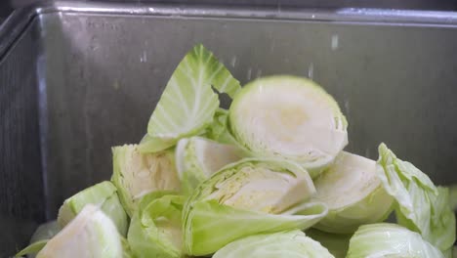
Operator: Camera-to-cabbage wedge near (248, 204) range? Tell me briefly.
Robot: 0.928 meters from the camera.
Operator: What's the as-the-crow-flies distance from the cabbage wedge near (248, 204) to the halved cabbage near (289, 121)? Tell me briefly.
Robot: Estimated: 0.138 meters.
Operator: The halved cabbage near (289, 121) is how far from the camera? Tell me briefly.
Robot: That's 1.026 meters.
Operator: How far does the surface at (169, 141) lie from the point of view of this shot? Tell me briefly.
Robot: I'd say 1.051 meters.
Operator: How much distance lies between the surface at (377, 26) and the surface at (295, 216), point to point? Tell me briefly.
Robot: About 0.359 meters.
